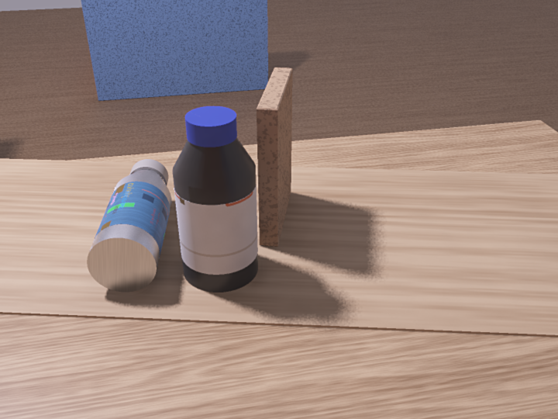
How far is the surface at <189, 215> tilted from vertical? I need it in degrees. 0
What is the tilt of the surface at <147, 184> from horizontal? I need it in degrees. 22
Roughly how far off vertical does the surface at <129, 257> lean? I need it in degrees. 0
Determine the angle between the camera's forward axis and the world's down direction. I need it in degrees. 58
